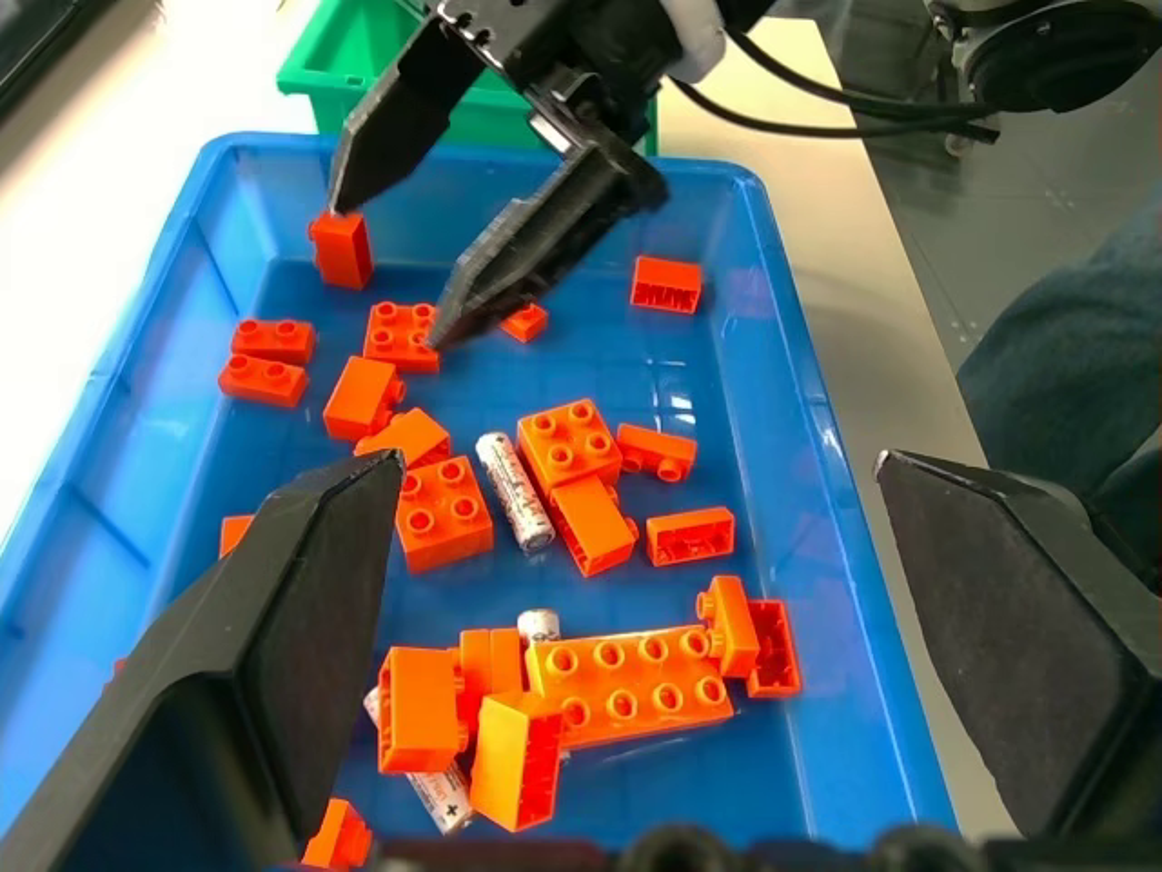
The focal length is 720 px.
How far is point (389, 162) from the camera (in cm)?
24.8
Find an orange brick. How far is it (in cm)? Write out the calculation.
Location: (442, 516)
Opposite edges: (426, 467), (454, 559)
Size in pixels = √((454 − 426)² + (559 − 467)²) = 96 px
Physical size ≈ 3.2 cm
Depth = focal length × physical size / size in pixels = 720 × 3.2 / 96 = 24.0 cm
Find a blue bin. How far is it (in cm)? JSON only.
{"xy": [158, 455], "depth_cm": 22.2}
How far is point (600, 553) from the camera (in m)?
0.228
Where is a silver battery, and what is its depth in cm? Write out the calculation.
Location: (531, 522)
Opposite edges: (487, 433), (541, 548)
Size in pixels = √((541 − 487)² + (548 − 433)²) = 127 px
Physical size ≈ 4.4 cm
Depth = focal length × physical size / size in pixels = 720 × 4.4 / 127 = 24.9 cm
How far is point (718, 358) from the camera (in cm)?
29.8
